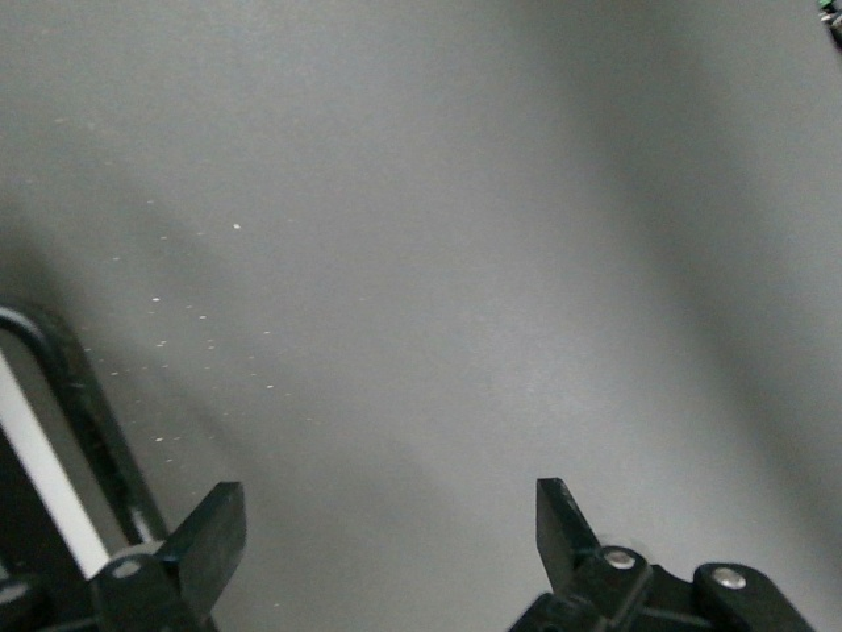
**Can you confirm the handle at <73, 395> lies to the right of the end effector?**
no

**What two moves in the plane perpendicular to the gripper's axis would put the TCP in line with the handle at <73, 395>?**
left: 120 mm; up: 33 mm

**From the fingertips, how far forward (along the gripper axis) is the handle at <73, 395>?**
approx. 26 mm

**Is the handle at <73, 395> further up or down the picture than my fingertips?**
up

